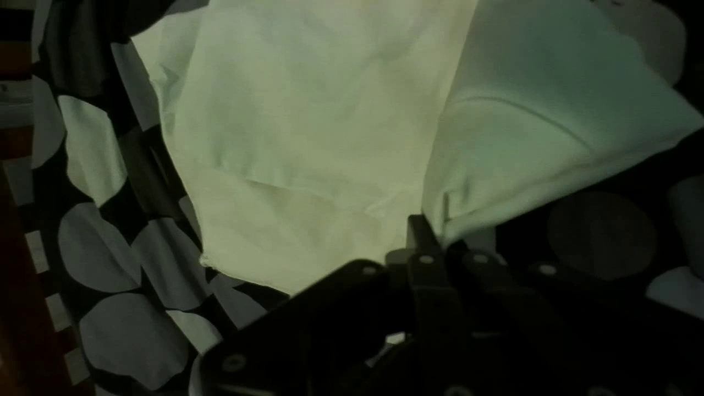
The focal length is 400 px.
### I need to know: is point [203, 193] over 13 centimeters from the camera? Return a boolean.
True

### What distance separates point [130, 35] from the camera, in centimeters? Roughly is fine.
41 centimeters

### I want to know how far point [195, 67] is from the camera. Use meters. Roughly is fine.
0.29 meters

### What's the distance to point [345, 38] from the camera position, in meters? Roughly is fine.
0.27 meters

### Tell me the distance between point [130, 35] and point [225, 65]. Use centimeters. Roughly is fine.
19 centimeters

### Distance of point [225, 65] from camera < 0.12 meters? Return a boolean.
False

